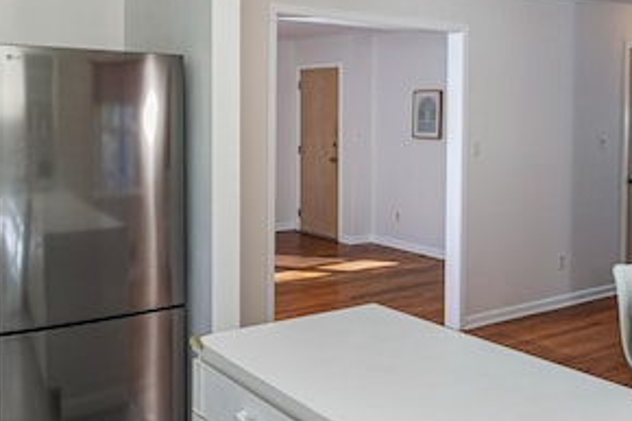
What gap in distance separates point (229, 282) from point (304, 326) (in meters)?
1.04

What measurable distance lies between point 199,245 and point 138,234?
26cm

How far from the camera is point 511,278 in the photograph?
5.46m

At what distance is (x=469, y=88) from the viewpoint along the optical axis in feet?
16.8

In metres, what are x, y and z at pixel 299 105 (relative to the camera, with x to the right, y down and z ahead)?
(-0.20, -1.22, 9.24)

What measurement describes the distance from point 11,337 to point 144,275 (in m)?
0.51

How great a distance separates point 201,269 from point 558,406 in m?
1.81

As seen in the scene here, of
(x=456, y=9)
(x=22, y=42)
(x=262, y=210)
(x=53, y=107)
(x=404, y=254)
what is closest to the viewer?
(x=53, y=107)

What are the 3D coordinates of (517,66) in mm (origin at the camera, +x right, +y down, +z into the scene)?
(1378, -968, 5409)

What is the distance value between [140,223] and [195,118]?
0.47 m

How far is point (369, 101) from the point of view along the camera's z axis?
28.0 feet

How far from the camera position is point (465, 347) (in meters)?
1.70

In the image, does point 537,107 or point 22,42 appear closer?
point 22,42

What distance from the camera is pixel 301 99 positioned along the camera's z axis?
9193 mm

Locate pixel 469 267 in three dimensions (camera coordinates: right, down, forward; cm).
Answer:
(103, 39, 516)

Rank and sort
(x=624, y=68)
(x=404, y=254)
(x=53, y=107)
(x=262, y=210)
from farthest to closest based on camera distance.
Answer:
(x=404, y=254) → (x=624, y=68) → (x=262, y=210) → (x=53, y=107)

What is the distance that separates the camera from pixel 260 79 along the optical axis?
4007 millimetres

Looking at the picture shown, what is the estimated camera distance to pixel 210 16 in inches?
113

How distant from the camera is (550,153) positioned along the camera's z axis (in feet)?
18.5

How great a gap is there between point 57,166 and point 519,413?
183 centimetres

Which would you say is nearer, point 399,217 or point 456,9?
point 456,9

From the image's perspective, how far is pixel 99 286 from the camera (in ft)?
8.74

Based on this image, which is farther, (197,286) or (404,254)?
(404,254)
